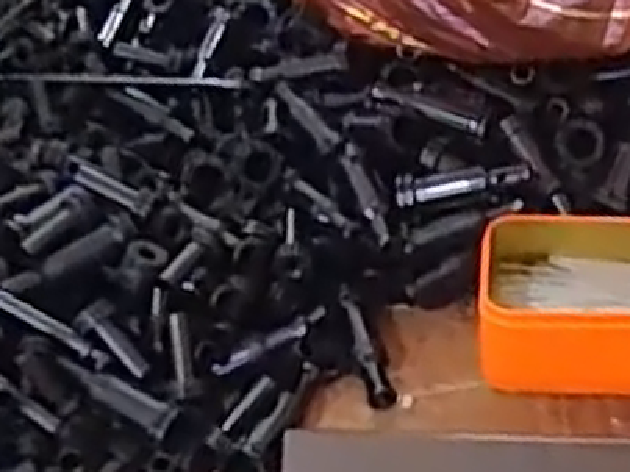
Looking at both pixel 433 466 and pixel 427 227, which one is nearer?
pixel 433 466

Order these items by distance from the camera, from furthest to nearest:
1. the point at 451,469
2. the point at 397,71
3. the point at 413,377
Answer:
the point at 397,71 > the point at 413,377 > the point at 451,469

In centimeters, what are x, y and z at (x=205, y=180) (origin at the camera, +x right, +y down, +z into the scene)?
(-5.4, -2.8, 62.3)

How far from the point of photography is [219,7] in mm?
724

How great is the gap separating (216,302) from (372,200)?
93mm

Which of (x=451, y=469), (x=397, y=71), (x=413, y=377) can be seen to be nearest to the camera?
(x=451, y=469)

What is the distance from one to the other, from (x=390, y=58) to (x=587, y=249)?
0.545ft

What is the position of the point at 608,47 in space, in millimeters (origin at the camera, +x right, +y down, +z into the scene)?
(144, -93, 589)

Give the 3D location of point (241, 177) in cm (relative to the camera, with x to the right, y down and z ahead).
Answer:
(-3.6, -2.9, 61.7)

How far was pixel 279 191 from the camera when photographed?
61.9 cm

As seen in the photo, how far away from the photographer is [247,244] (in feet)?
1.902

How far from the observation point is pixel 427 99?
0.638 meters

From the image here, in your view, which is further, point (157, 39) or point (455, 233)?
point (157, 39)

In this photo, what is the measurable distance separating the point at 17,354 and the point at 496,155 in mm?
241

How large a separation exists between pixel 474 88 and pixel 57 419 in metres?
0.268

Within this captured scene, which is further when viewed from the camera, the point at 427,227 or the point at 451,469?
the point at 427,227

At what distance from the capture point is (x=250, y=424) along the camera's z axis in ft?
1.779

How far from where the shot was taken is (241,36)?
2.318 feet

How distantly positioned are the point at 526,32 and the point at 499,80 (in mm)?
54

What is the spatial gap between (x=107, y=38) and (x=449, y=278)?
0.260 m

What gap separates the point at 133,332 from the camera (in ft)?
1.807

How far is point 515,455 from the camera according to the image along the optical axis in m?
0.510

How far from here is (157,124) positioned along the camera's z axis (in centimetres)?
66.3
